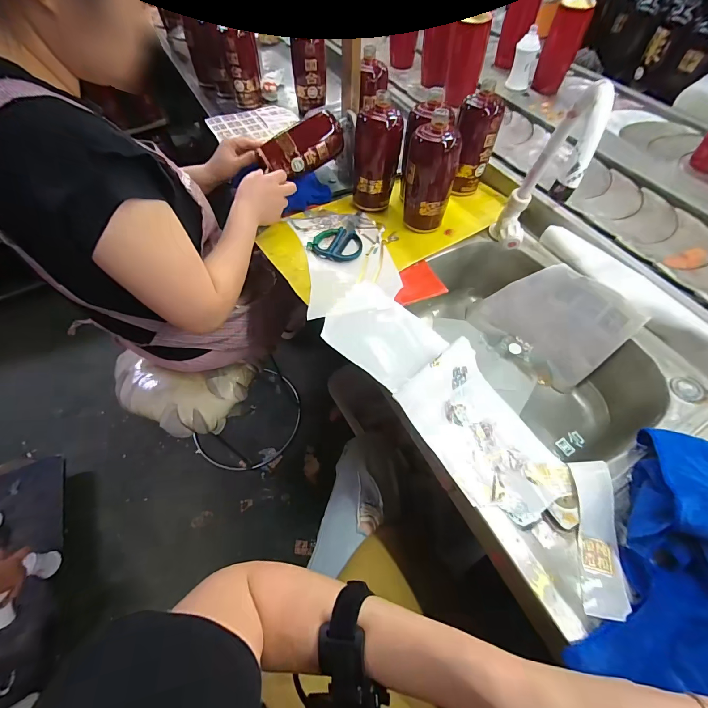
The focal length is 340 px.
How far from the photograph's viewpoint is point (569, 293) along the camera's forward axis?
59.1 centimetres

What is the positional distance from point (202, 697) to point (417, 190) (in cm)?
70.9

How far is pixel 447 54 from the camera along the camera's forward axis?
2.948ft

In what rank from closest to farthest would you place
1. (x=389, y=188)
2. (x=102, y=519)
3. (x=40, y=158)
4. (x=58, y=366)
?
1. (x=40, y=158)
2. (x=389, y=188)
3. (x=102, y=519)
4. (x=58, y=366)

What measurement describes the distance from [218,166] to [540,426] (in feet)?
2.596

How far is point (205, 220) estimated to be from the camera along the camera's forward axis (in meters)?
0.534

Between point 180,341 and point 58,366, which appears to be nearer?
point 180,341

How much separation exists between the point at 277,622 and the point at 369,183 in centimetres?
66.4

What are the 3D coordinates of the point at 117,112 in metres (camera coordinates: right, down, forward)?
(-0.810, -0.829, 1.166)

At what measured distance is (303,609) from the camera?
10.56 inches

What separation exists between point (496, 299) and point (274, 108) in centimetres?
81.7

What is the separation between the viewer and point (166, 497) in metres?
1.089

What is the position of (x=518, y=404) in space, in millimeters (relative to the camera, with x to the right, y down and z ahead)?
(317, 98, 651)

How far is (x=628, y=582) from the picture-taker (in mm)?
364

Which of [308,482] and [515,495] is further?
[308,482]

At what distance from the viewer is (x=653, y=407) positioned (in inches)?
20.13

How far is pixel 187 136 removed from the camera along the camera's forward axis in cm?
210.0

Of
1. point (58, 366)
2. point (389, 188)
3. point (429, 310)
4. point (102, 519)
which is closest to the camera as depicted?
point (389, 188)

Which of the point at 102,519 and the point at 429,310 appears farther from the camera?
the point at 102,519

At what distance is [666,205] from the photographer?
0.663 metres

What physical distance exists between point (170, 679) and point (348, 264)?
0.555m

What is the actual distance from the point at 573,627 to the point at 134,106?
72.04 inches

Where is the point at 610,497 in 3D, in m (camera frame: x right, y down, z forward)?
(0.317, 0.177, 0.416)
